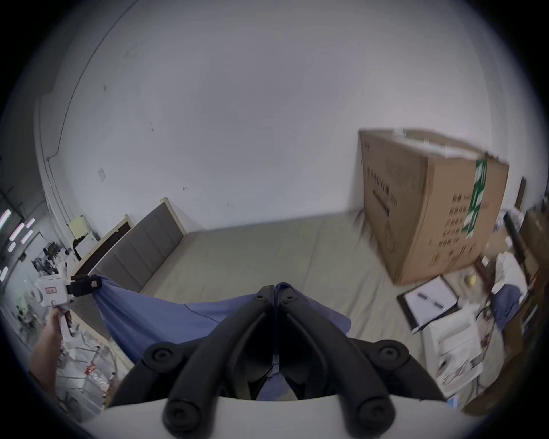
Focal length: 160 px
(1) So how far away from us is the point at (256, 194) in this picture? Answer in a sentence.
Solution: The image puts the point at (256, 194) at a depth of 108.7 centimetres.
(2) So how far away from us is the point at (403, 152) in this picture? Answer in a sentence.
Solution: The image puts the point at (403, 152) at a depth of 36.5 centimetres.
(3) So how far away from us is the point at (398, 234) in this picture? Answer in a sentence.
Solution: The image puts the point at (398, 234) at a depth of 48.4 centimetres.
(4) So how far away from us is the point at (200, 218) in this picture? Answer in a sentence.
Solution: The image puts the point at (200, 218) at a depth of 128.7 centimetres.
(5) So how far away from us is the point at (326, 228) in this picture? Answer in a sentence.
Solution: The image puts the point at (326, 228) at a depth of 93.0 centimetres.
